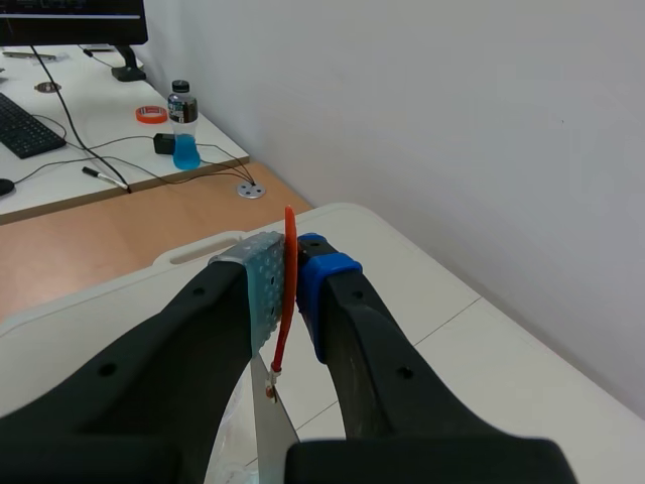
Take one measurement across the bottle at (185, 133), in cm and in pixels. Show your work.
Actual span ≈ 22.5 cm
Opposite edges: (180, 80), (189, 168)
Apparent span = √((189 − 180)² + (168 − 80)²) = 88 px
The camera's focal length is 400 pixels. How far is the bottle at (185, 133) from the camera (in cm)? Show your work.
Distance = focal length × actual span ÷ apparent span = 400 × 22.5 ÷ 88 = 102.3 cm
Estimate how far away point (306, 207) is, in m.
1.018
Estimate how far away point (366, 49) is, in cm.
73.2
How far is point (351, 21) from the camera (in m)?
0.737
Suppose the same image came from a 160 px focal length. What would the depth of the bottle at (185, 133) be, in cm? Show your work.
Distance = focal length × actual span ÷ apparent span = 160 × 22.5 ÷ 88 = 40.9 cm
